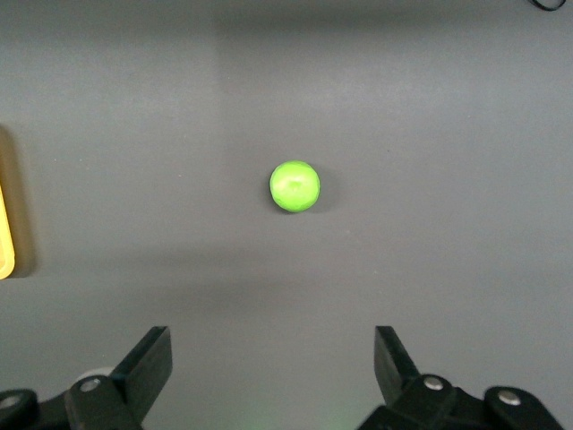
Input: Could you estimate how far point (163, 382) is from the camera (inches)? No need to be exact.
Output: 6 inches
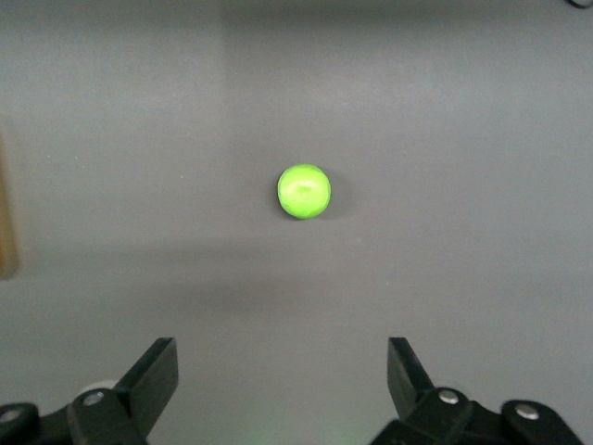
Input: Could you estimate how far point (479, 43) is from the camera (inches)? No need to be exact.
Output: 20 inches
